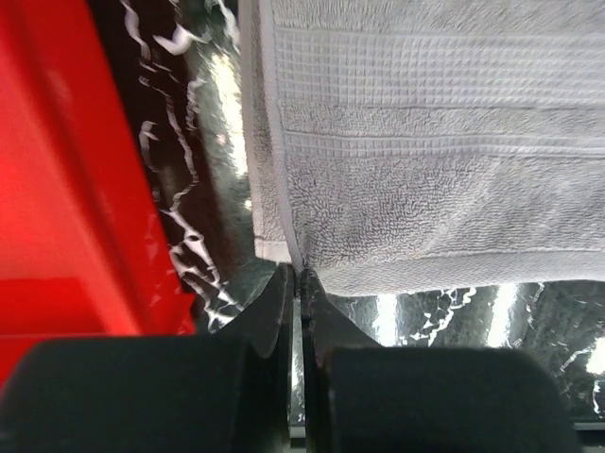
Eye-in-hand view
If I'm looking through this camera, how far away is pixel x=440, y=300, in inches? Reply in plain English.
The z-distance from the camera to pixel x=440, y=300 is 9.4 inches.
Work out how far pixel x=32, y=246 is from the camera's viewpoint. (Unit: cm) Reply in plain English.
Looking through the camera, pixel x=32, y=246 is about 22.7 centimetres away.
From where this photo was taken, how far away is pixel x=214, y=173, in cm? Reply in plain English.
From the lens, pixel x=214, y=173 is about 19.8 centimetres away.
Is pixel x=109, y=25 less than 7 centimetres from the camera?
no
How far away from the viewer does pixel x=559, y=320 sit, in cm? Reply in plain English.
Pixel x=559, y=320 sits 24.3 centimetres from the camera.
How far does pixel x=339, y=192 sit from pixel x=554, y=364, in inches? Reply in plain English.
The actual distance between pixel x=554, y=364 and pixel x=339, y=192 is close to 8.9 inches.
